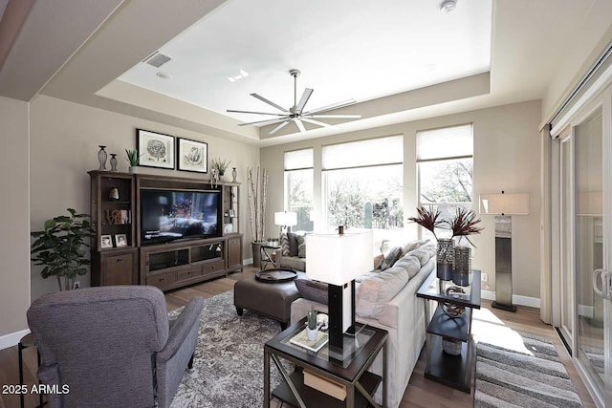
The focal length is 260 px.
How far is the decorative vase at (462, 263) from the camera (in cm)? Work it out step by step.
Opposite edges: (462, 245), (460, 286)
True span ≈ 35.6 cm
Span in pixels = √((462 − 460)² + (286 − 245)²) = 41 px
Distance from the camera = focal length × true span / span in pixels = 260 × 35.6 / 41 = 225.8 cm
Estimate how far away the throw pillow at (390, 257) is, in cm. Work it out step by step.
Opposite edges: (401, 247), (380, 270)
True span ≈ 44.1 cm
Span in pixels = √((401 − 380)² + (270 − 247)²) = 31 px
Distance from the camera = focal length × true span / span in pixels = 260 × 44.1 / 31 = 369.9 cm
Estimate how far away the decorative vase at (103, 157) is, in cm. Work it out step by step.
Opposite edges: (102, 145), (102, 170)
True span ≈ 35.7 cm
Span in pixels = 170 − 145 = 25 px
Distance from the camera = focal length × true span / span in pixels = 260 × 35.7 / 25 = 371.3 cm
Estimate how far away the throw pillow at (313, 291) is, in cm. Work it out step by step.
Opposite edges: (295, 284), (327, 294)
True span ≈ 28.4 cm
Span in pixels = √((327 − 295)² + (294 − 284)²) = 34 px
Distance from the camera = focal length × true span / span in pixels = 260 × 28.4 / 34 = 217.2 cm
